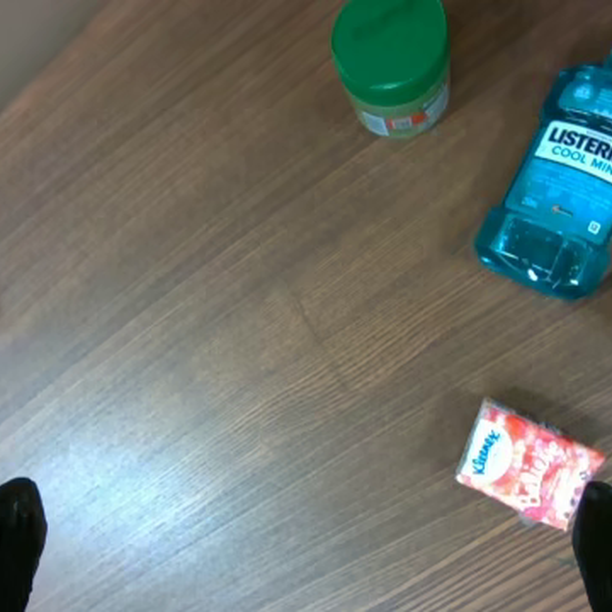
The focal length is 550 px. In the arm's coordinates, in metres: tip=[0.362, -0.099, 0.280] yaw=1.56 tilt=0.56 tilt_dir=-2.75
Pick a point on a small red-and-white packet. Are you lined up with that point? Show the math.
Small red-and-white packet: pixel (527, 466)
Spot straight below the gripper: (412, 389)
Gap right in the image ≈ 0.068 m
Gap up in the image ≈ -0.040 m
Image right, in the arm's axes = (cos(yaw), sin(yaw)) = (cos(1.56), sin(1.56)) = (0.011, 1.000)
Image up, in the arm's axes = (-sin(yaw), cos(yaw)) = (-1.000, 0.011)
Move = gap right * image right + gap up * image up = 0.068 * (0.011, 1.000) + (-0.040) * (-1.000, 0.011) = (0.041, 0.068) m
Target = tip + move = (0.362, -0.099) + (0.041, 0.068) = (0.403, -0.031) m
Length of the move = sqrt(0.041^2 + 0.068^2) = 0.079 m
Lined up (within 0.02 m)? 0.079 >= 0.02, so no
